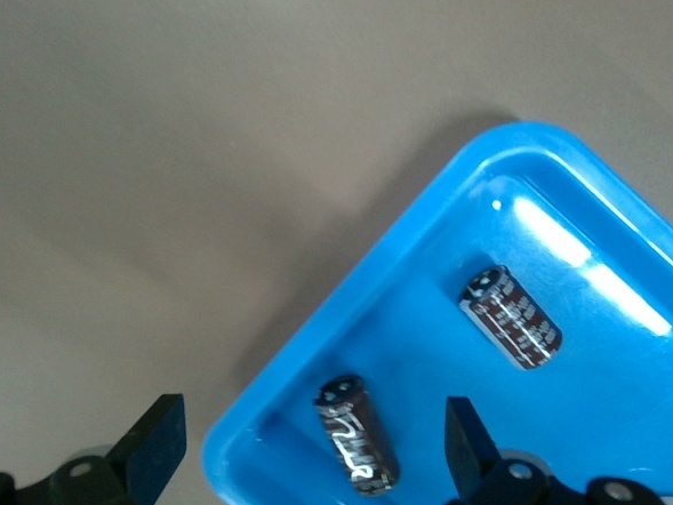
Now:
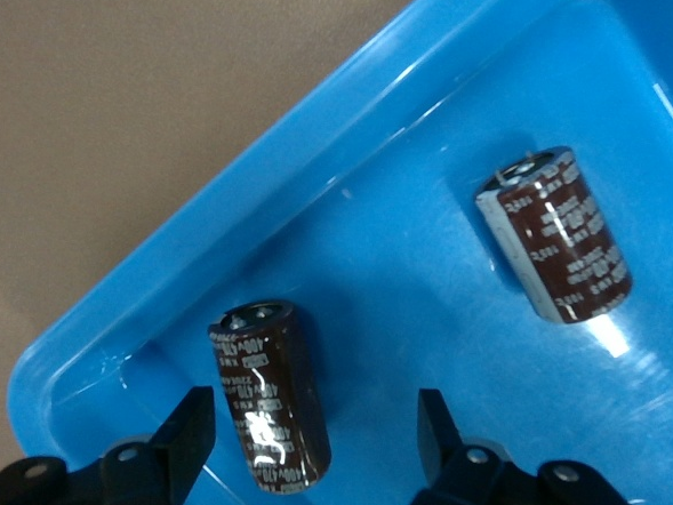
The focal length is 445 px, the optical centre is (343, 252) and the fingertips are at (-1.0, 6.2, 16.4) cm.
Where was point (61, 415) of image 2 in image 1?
[232, 468]
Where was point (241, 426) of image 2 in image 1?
[341, 458]
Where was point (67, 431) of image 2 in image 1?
[238, 477]
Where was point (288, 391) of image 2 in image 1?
[369, 433]
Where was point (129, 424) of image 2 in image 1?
[271, 467]
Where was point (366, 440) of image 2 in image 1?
[421, 455]
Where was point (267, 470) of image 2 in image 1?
[363, 482]
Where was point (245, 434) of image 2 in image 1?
[344, 462]
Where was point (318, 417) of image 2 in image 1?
[388, 445]
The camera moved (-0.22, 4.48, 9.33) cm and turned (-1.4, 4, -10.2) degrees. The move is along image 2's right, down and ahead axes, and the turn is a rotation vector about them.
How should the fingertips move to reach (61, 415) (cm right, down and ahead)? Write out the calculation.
Same point in image 1: (232, 468)
Lens distortion: small
Without the rotation = (232, 468) rotated by (1.4, -4, 10.2) degrees = (164, 434)
Disparity in x = 164 - 61 = 103 px
Pixels from centre = 164 - 343 = -179 px
Depth = (focal length · move right - pixels from centre · move ahead) / disparity = (445 · (-0.22) - (-179) · 9.33) / 103 = (-97.9 - (-1670.07)) / 103 = 1572.17 / 103 = 15.3 cm
Right of the camera ≈ -9.9 cm
Down from the camera ≈ 5.6 cm
From the fingertips = (right, down, depth) - fingertips = (-9.9, 5.6, 15.3) - (-1.0, 6.2, 16.4) = (-8.9, -0.6, -1.1) cm
Would closing now pinch that exact spot? no
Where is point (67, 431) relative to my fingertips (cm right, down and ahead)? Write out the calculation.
Same point in image 1: (238, 477)
Lens distortion: small
Without the rotation = (238, 477) rotated by (1.4, -4, 10.2) degrees = (168, 443)
Disparity in x = 168 - 67 = 101 px
Pixels from centre = 168 - 343 = -175 px
Depth = (focal length · move right - pixels from centre · move ahead) / disparity = (445 · (-0.22) - (-175) · 9.33) / 101 = (-97.9 - (-1632.75)) / 101 = 1534.85 / 101 = 15.2 cm
Right of the camera = (x - centre x) · depth / focal length = (67 - 343) · 15.2 / 445 = -9.4 cm
Down from the camera = (y - centre y) · depth / focal length = (431 - 252) · 15.2 / 445 = 6.1 cm
From the fingertips = (right, down, depth) - fingertips = (-9.4, 6.1, 15.2) - (-1.0, 6.2, 16.4) = (-8.4, -0.1, -1.2) cm
Would closing now pinch that exact spot? no
